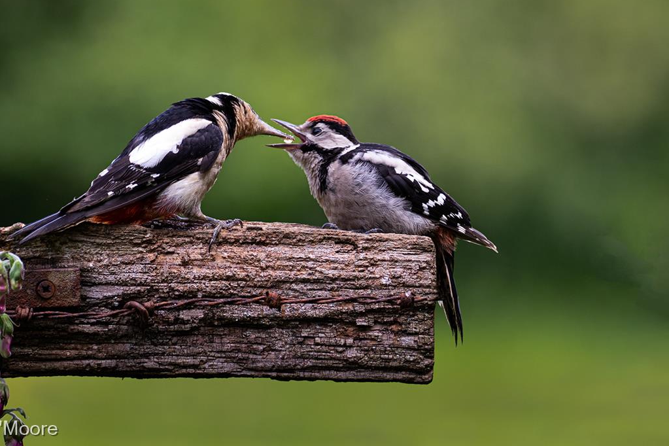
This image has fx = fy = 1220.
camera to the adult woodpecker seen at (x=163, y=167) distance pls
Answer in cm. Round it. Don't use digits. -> ninety-six centimetres
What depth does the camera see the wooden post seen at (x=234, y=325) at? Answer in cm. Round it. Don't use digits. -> ninety centimetres
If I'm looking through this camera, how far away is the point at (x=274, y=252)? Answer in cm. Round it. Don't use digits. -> ninety-one centimetres
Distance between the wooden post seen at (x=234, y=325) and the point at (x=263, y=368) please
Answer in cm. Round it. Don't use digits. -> four centimetres
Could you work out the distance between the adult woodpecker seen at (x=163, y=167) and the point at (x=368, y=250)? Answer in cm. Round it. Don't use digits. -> eighteen centimetres
